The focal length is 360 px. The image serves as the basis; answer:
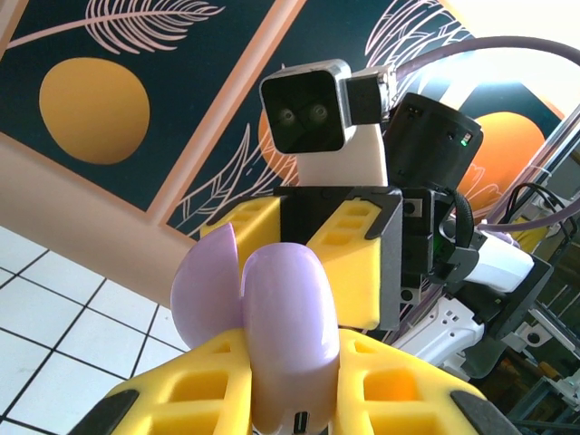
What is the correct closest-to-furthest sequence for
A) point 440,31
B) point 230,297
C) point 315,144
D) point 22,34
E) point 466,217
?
point 230,297 < point 315,144 < point 466,217 < point 22,34 < point 440,31

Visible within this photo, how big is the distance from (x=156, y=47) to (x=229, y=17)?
0.13 meters

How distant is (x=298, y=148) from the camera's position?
0.19 metres

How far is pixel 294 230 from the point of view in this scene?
19.8 cm

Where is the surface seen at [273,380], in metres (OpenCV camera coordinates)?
(-0.003, 0.031, 0.069)

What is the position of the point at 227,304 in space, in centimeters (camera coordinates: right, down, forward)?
(-1.7, 2.3, 9.7)

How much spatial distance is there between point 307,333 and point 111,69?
0.66 metres

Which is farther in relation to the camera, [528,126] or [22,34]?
[528,126]

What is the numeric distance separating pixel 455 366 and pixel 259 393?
144.6 centimetres

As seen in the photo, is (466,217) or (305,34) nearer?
(466,217)

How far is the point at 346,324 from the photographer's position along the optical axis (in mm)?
124

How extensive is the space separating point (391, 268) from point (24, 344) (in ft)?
1.52

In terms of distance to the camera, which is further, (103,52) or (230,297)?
(103,52)

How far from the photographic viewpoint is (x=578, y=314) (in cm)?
263.3

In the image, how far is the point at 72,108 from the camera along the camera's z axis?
23.75 inches

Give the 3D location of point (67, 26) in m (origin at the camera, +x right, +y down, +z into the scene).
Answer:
(-0.353, -0.308, 0.567)

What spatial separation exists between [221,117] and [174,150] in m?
0.10

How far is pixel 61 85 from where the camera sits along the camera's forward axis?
59.1 centimetres

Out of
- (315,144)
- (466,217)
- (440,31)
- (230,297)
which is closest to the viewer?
(230,297)

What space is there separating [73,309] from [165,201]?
0.791 feet

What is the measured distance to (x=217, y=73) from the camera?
24.28 inches

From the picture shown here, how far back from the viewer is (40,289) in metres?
0.50

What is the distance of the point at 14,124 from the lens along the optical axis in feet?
1.96
